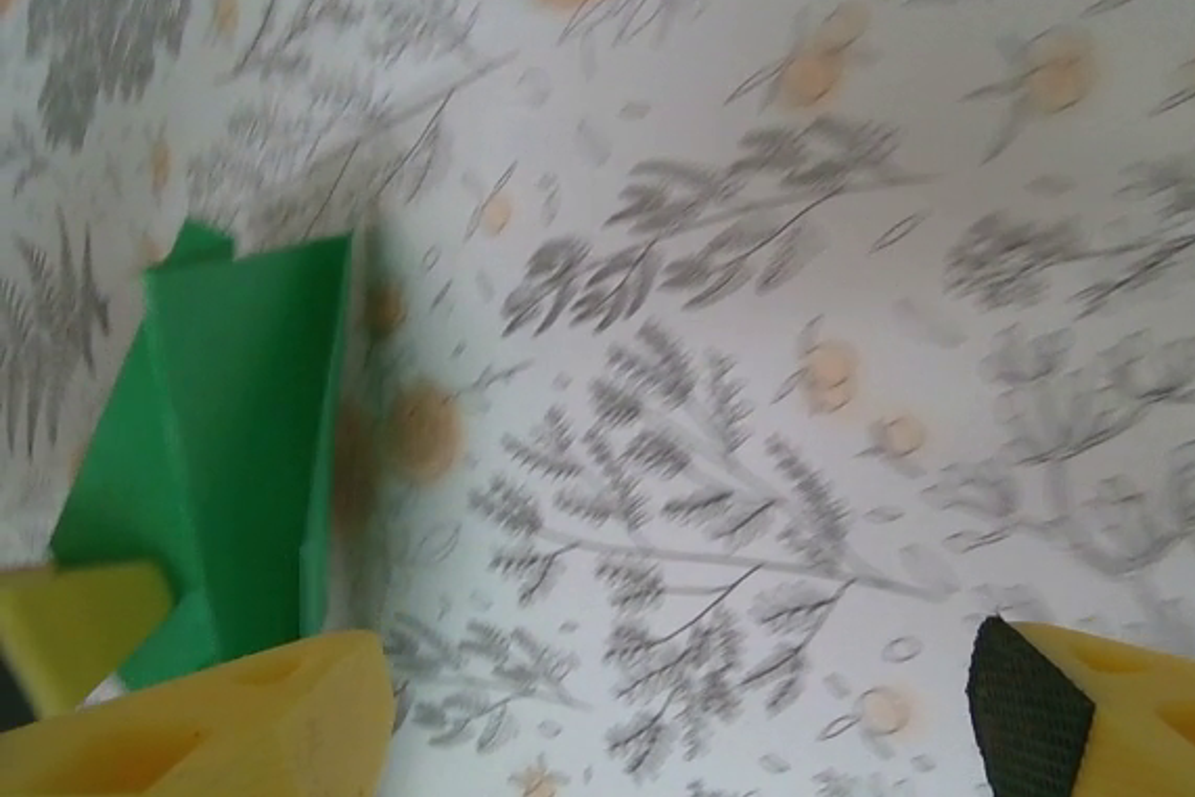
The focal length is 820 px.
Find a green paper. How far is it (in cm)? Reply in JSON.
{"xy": [201, 480], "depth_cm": 19.3}
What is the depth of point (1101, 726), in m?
0.07
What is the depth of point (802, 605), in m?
0.17
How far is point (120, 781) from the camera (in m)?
0.07
